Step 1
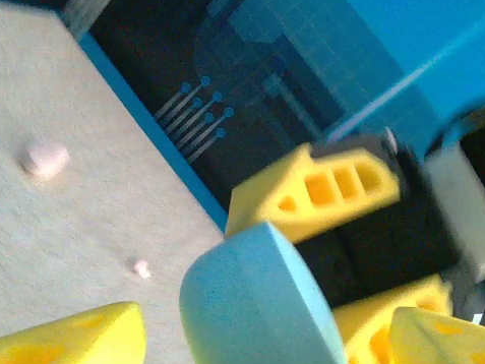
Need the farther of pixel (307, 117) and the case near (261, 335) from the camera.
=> Pixel (307, 117)
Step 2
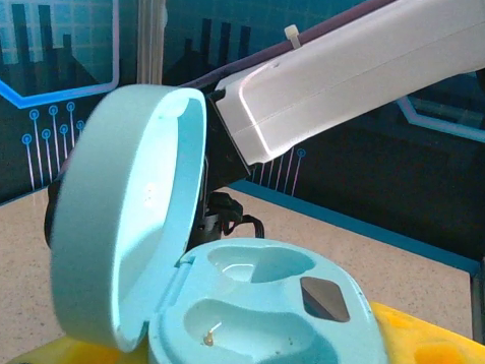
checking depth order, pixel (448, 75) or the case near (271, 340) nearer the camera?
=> The case near (271, 340)
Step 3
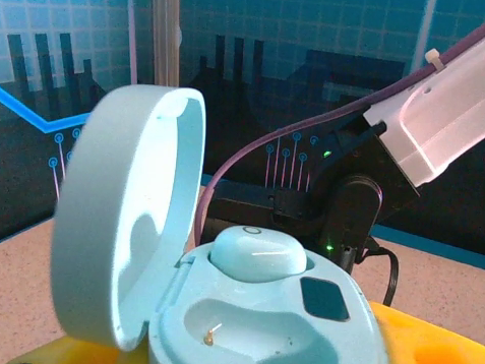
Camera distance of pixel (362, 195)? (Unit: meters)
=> Approx. 0.254 m
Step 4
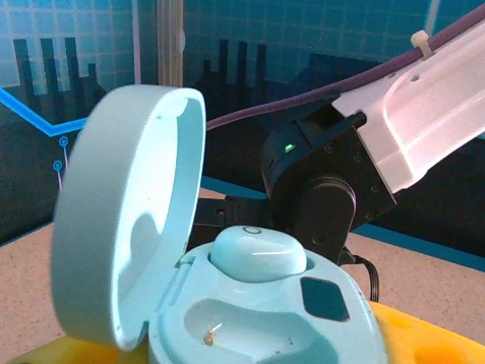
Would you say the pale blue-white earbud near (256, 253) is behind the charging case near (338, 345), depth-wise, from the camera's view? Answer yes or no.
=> Yes
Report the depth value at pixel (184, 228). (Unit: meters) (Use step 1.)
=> Approx. 0.651 m
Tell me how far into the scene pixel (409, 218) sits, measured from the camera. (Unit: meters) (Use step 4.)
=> Approx. 0.716 m
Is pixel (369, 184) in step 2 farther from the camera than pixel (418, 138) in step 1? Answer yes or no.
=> Yes
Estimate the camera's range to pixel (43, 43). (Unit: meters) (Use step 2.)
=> Approx. 0.647 m
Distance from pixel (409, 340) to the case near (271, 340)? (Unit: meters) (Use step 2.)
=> Approx. 0.024 m
